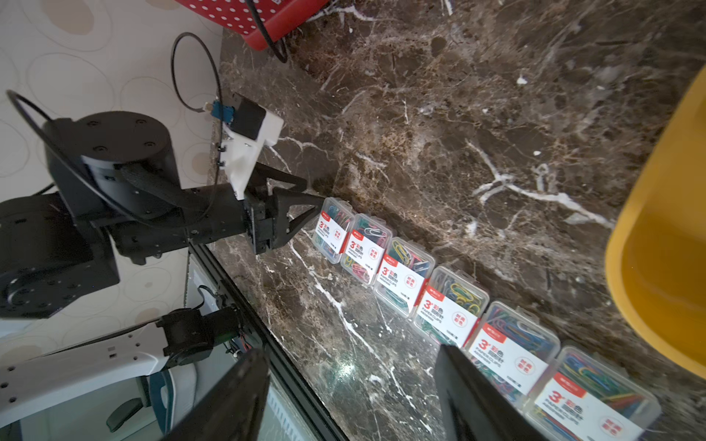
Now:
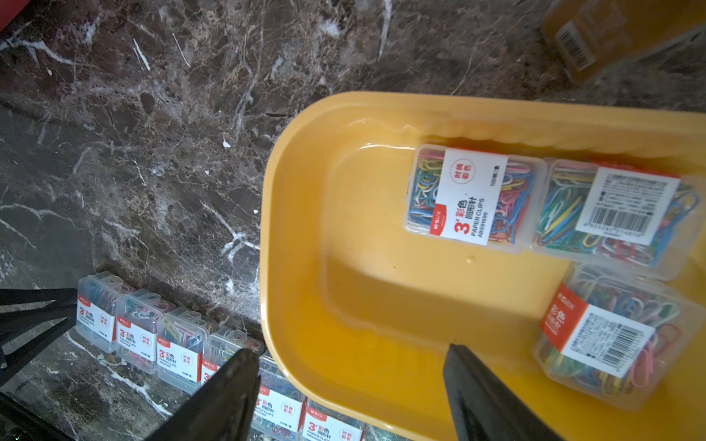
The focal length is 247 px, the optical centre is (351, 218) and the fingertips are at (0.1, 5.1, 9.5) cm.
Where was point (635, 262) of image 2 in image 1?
out of view
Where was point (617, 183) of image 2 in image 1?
out of view
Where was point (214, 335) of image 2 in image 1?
[443, 267]
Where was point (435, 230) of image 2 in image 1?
out of view
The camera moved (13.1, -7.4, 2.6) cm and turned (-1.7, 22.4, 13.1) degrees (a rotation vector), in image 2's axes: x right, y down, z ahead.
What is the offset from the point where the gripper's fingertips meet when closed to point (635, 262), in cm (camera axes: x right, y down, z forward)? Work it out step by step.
Match in image 1: out of view, so can't triangulate
Depth by eye ≈ 13.4 cm
Right of the camera ≈ 15.5 cm
Down from the camera ≈ 2.2 cm
From the fingertips = (right, down, depth) - fingertips = (15.5, 2.2, 13.4) - (0.1, 5.1, 9.5) = (15.4, -2.9, 3.9) cm
If I closed now, would that point be between the fingertips? no
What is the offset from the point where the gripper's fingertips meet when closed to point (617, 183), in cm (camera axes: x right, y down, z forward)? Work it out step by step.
Match in image 1: out of view, so can't triangulate
Depth by eye ≈ 12.5 cm
Right of the camera = (x - centre x) * depth / focal length = (617 - 351) * 12.5 / 247 = 13.5 cm
Down from the camera = (y - centre y) * depth / focal length = (183 - 218) * 12.5 / 247 = -1.8 cm
From the fingertips = (right, down, depth) - fingertips = (13.5, -1.8, 12.5) - (0.1, 5.1, 9.5) = (13.4, -6.9, 3.0) cm
If I closed now, would that point be between the fingertips? no
